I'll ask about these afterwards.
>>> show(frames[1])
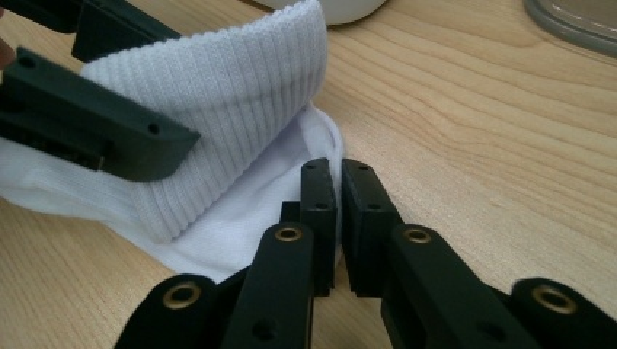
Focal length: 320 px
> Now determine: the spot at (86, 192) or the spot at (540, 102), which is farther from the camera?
spot at (540, 102)
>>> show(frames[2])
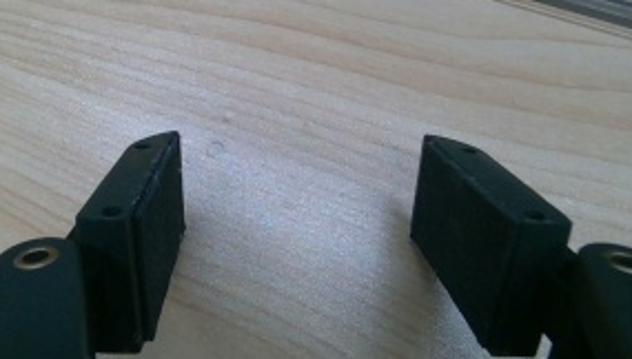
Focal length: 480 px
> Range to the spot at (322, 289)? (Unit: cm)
10.8
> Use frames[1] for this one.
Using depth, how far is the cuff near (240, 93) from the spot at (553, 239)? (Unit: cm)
11.0
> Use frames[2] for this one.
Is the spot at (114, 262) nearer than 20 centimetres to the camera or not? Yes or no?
Yes
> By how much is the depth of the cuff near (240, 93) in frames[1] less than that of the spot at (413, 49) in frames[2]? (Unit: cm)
5.6
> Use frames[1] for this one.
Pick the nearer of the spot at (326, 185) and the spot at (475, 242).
spot at (326, 185)
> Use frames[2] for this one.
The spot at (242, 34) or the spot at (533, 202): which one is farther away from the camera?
spot at (242, 34)
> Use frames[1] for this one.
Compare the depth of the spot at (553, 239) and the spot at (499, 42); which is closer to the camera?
spot at (553, 239)
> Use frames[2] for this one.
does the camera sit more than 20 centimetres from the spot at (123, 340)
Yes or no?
No
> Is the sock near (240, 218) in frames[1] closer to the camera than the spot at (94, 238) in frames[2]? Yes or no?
No
